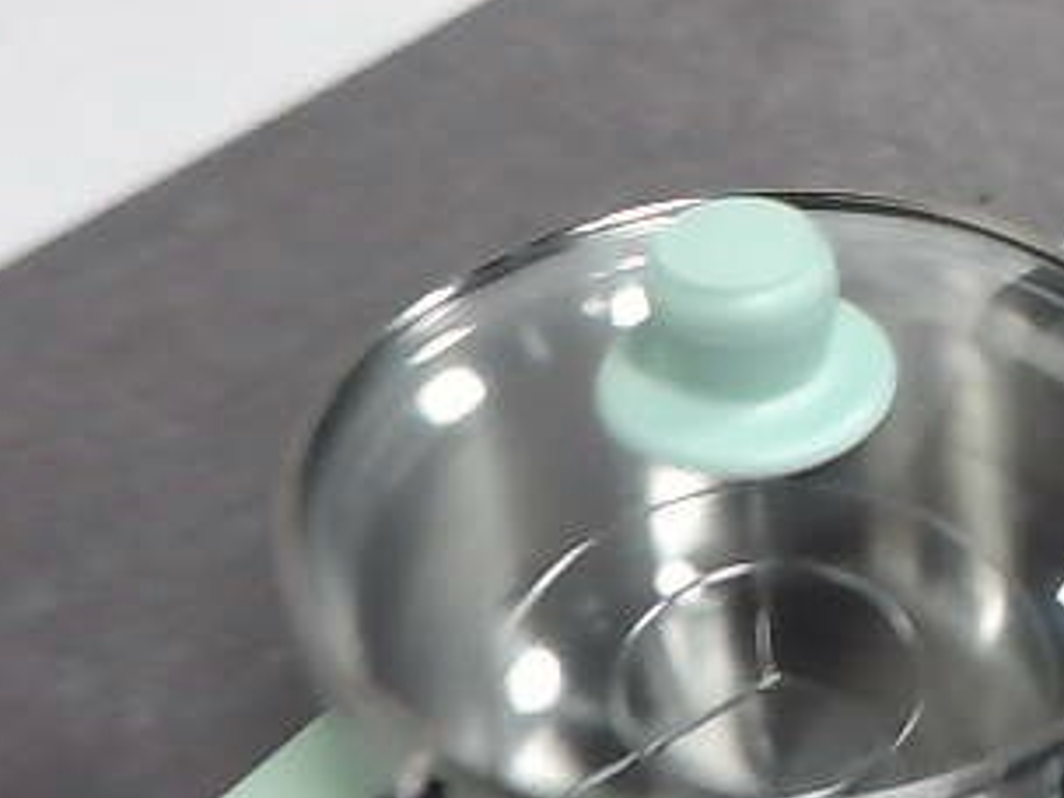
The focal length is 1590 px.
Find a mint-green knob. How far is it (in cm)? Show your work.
Position in the image: (754, 376)
Edges: (711, 470), (811, 224)
Size in the image = √((811 − 711)² + (470 − 224)²) = 266 px
Real size ≈ 4.2 cm
Depth = focal length × real size ÷ size in the image = 1590 × 4.2 ÷ 266 = 25.1 cm
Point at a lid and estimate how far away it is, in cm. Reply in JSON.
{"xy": [754, 453], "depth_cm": 24.6}
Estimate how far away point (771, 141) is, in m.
0.627
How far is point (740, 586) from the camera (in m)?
0.333
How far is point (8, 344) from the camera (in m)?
0.556
